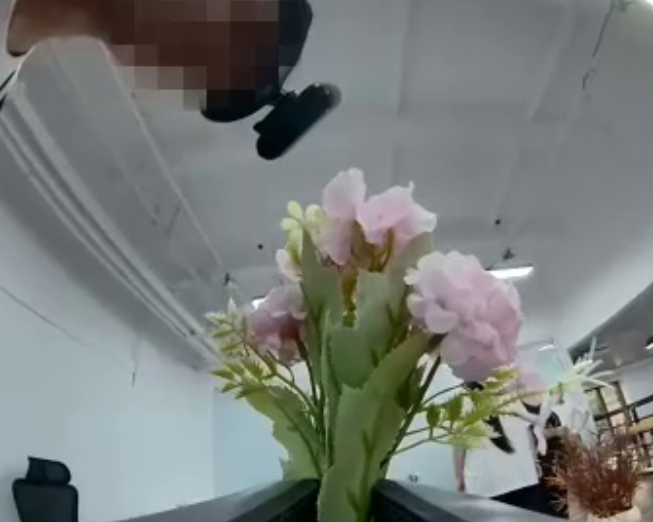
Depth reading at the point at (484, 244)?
3.60 meters
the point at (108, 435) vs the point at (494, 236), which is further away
the point at (494, 236)
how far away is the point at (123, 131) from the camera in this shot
2.42 meters
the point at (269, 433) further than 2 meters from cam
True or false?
true
